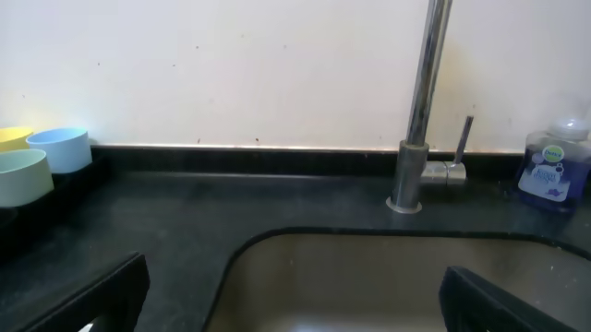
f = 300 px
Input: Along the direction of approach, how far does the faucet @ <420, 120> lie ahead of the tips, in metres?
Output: 0.293 m.
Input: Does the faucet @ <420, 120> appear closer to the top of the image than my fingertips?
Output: Yes.
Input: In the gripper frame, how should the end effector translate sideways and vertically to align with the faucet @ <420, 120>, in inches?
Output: Right by 6.0 in / down by 1.9 in.
